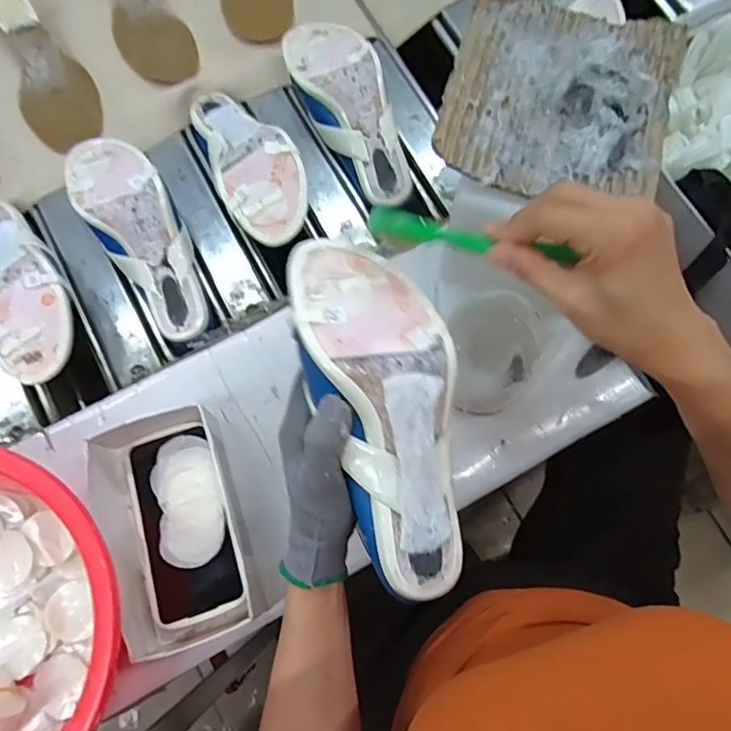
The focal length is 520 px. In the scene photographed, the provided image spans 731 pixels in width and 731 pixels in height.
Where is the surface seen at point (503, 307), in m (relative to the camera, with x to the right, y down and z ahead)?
(0.124, -0.049, 0.469)

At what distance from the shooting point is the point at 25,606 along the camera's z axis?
0.44 meters

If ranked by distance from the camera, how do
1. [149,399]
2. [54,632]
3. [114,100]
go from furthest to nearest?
[114,100] > [149,399] > [54,632]

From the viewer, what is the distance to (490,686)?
271 millimetres

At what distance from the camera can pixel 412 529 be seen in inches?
12.02

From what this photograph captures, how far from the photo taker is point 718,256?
42.3 centimetres

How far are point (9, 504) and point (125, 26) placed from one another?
575 millimetres

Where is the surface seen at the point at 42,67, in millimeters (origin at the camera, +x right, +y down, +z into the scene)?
(-380, -346, 673)

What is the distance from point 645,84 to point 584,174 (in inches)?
2.98

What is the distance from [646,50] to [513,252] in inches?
8.98

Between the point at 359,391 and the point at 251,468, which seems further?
the point at 251,468

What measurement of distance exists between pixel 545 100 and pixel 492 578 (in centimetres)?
41.3

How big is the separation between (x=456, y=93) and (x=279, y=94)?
0.33 metres

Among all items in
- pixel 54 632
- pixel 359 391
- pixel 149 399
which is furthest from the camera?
pixel 149 399

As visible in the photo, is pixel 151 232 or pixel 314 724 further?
pixel 151 232

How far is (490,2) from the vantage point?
416mm

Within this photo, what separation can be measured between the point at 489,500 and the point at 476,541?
0.10m

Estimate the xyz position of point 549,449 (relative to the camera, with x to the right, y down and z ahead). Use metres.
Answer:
(0.174, 0.081, 0.482)

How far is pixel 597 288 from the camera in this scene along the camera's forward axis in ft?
0.93

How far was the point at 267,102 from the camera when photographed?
0.66 m

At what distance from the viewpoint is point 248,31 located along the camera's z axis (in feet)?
2.27

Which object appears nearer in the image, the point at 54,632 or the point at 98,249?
the point at 54,632

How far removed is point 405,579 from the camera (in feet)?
0.98
